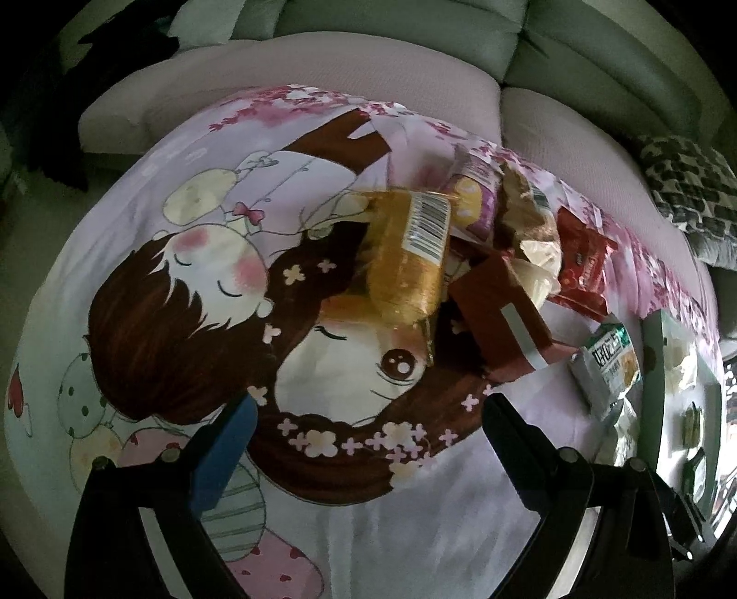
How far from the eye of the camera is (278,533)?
0.368 ft

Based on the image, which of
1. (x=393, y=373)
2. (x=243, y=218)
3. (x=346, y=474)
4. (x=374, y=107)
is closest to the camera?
(x=346, y=474)

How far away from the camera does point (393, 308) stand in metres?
0.144

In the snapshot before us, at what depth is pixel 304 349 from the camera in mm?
157

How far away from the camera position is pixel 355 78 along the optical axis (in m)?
0.336

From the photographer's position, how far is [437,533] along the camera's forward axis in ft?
0.399

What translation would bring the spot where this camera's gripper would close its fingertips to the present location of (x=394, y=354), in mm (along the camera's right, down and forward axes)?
(16, -13, 31)

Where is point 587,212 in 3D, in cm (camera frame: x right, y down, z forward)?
(27.1, -12.9, 25.3)

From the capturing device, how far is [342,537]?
0.116 meters

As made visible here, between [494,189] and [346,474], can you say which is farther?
[494,189]

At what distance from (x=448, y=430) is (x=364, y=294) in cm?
9.1

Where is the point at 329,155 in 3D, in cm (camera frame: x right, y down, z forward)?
(-3.3, -13.9, 21.3)

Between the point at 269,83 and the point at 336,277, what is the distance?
42.1 cm

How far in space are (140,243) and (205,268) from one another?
7.4cm

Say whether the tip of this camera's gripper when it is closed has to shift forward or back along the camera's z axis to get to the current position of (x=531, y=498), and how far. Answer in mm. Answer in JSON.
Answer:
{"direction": "back", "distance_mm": 66}

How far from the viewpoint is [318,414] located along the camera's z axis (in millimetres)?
144

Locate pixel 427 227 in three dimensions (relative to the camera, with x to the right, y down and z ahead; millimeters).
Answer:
(31, -46, 139)

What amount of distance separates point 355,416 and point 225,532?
104 millimetres

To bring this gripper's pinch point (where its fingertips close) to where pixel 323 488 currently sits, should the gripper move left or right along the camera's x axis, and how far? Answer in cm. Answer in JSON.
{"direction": "left", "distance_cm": 2.3}

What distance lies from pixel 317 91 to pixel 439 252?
0.317m

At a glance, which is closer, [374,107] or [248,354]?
[248,354]

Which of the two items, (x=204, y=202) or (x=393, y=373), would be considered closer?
(x=393, y=373)

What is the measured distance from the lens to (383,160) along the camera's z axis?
218 mm

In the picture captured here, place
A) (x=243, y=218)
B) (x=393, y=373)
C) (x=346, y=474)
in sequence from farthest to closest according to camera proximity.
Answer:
(x=243, y=218) → (x=393, y=373) → (x=346, y=474)

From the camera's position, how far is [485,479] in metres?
0.137

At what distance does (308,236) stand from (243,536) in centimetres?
19.0

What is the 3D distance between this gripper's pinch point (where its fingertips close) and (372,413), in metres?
0.024
